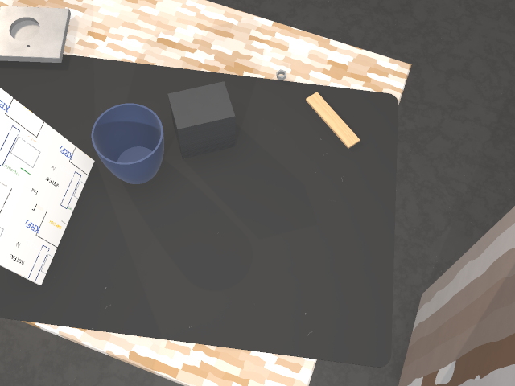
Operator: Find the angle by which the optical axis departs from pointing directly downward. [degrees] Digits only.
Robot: 25
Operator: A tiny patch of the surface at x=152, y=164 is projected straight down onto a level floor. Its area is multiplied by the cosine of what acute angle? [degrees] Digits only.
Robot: 84
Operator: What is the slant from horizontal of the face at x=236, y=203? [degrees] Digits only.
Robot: 0
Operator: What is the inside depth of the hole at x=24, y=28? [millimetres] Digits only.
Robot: 7
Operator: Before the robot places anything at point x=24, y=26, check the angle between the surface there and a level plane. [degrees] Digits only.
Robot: 0
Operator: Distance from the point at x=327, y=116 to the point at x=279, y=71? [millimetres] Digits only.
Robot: 96
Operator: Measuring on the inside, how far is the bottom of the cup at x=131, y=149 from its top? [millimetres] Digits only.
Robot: 79
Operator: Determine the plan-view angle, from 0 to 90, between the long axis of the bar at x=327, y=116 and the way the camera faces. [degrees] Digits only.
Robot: 40
